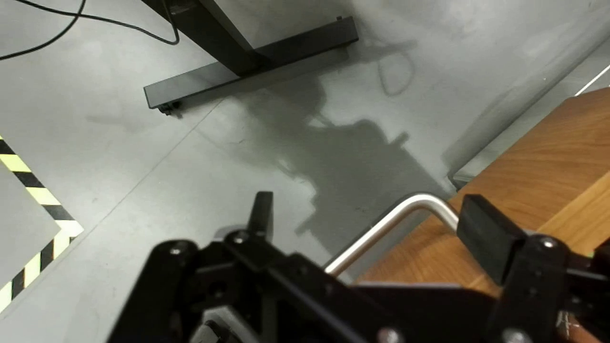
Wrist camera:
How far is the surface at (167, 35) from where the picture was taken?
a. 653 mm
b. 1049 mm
b
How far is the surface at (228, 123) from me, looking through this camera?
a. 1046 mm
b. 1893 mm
a
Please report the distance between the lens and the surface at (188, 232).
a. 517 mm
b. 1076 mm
b
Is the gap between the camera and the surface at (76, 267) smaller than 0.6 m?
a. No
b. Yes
a
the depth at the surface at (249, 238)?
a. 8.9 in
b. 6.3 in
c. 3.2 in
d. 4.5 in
d
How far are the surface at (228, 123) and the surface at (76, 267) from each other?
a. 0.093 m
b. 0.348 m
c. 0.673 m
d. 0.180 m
c
